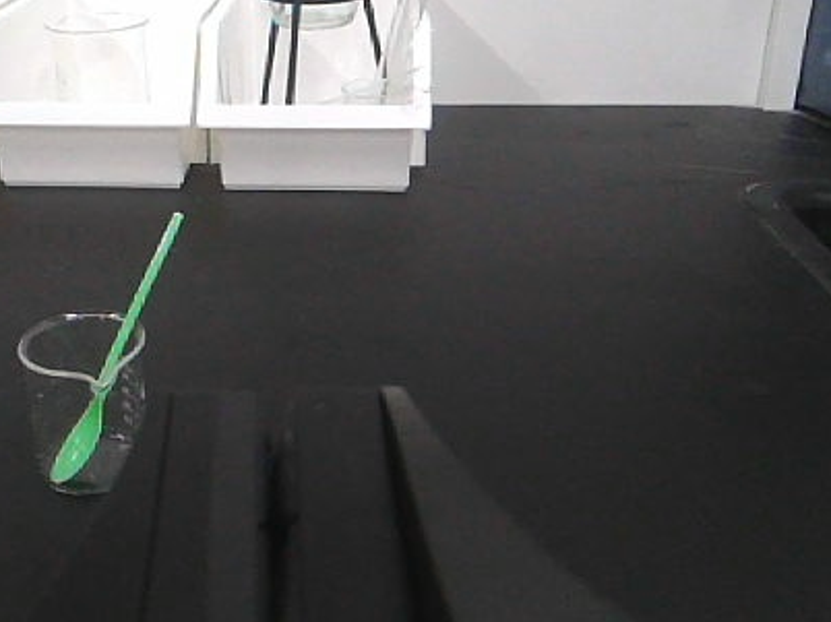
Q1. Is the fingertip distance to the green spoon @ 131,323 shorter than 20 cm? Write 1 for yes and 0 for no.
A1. 0

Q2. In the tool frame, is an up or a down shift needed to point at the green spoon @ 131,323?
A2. down

